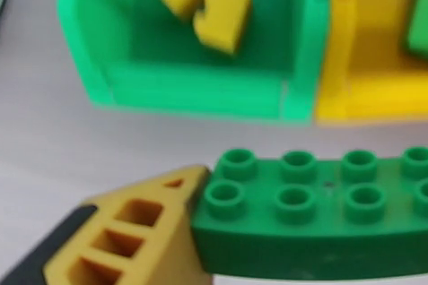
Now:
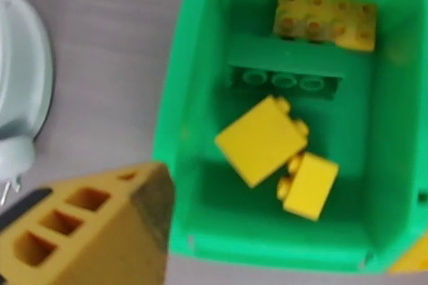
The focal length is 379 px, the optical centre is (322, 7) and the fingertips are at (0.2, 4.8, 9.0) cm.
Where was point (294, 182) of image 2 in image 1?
[208, 11]
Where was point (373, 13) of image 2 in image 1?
out of view
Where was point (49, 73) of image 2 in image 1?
out of view
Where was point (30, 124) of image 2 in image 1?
out of view
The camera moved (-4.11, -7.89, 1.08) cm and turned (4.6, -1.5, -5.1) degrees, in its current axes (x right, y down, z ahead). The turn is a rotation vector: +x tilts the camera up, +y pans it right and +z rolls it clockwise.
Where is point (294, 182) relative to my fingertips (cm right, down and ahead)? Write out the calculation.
In image 1: (208, 11)
Lens distortion: too large to triangulate
Depth ≈ 17.8 cm
Right of the camera ≈ -1.4 cm
Down from the camera ≈ 9.0 cm
Offset = (right, down, depth) - fingertips = (-1.4, 9.0, 17.8) - (0.2, 4.8, 9.0) = (-1.6, 4.2, 8.8) cm
Between the fingers? no
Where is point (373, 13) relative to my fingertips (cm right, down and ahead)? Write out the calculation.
In image 1: out of view, so can't triangulate
Depth ≈ 23.8 cm
Right of the camera = (x - centre x) · depth / focal length = (373 - 322) · 23.8 / 379 = 3.2 cm
Down from the camera = (y - centre y) · depth / focal length = (13 - 7) · 23.8 / 379 = 0.4 cm
Offset = (right, down, depth) - fingertips = (3.2, 0.4, 23.8) - (0.2, 4.8, 9.0) = (3.0, -4.4, 14.8) cm
Between the fingers? no
